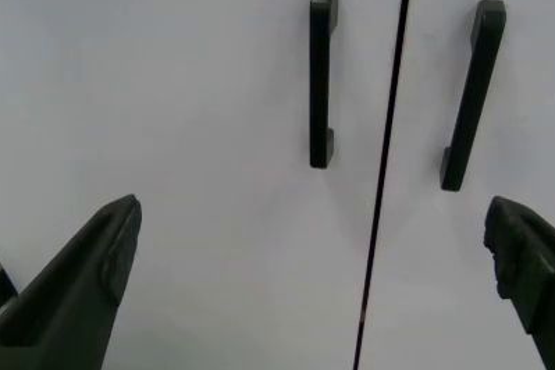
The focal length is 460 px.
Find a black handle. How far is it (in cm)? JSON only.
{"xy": [488, 24], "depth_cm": 20.7}
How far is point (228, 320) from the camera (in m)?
0.45
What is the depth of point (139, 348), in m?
0.53
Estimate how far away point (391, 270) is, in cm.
35.0
